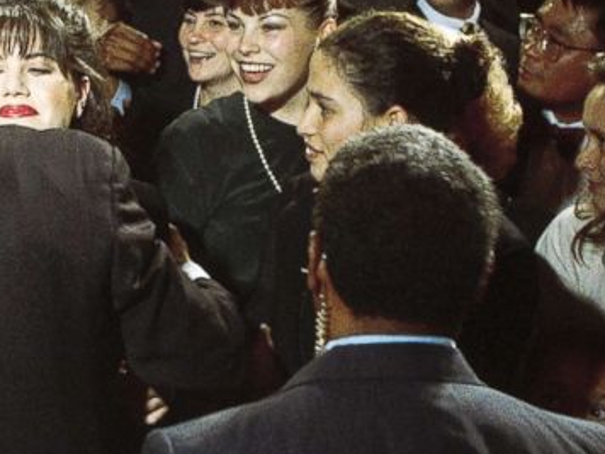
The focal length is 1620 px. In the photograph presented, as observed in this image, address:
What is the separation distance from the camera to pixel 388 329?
6.11 feet

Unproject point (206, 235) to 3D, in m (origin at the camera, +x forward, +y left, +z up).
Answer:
(3.37, 0.20, -0.02)

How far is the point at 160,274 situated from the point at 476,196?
644mm

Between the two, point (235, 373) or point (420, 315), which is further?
point (235, 373)

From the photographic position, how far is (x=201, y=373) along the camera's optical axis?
2.47 m

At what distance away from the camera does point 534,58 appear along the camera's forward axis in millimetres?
3973

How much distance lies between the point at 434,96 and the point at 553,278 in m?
0.42

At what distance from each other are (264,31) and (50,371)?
1.36m

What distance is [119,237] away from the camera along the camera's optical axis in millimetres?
2350

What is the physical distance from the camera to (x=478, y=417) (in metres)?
1.84

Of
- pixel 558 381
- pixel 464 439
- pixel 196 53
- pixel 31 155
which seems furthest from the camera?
pixel 196 53

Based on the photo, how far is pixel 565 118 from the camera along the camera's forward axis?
3.98 m

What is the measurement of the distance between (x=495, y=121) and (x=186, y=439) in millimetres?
1597

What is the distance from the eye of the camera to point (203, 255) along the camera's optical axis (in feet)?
11.0

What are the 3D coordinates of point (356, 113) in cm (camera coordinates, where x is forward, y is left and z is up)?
(296, -10, 21)

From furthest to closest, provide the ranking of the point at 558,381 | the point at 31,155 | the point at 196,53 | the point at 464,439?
the point at 196,53, the point at 558,381, the point at 31,155, the point at 464,439

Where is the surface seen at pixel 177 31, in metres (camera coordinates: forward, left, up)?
(4.44, 0.34, 0.54)

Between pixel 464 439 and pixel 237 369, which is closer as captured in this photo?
pixel 464 439

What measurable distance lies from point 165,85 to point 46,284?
2056mm

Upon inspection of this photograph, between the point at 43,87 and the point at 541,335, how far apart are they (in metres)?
1.04

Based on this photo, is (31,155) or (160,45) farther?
(160,45)

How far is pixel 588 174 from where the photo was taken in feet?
10.3

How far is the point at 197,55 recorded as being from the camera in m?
3.83
